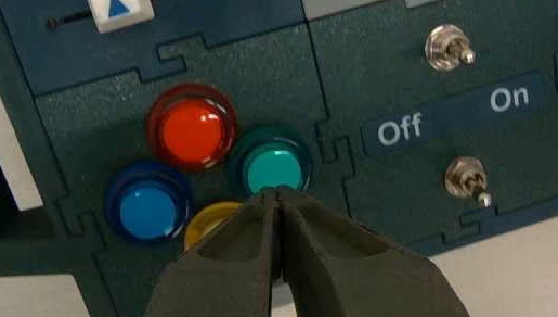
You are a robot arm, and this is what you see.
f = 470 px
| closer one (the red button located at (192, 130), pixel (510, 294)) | red button located at (192, 130) |
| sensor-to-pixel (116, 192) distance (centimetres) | 16.5 |
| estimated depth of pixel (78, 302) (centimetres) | 27.5 |
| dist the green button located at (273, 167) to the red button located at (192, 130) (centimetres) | 3.2 |
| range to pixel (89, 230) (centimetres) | 17.3 |
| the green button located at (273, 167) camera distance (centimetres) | 17.1 |
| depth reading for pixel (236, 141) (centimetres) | 17.3 |
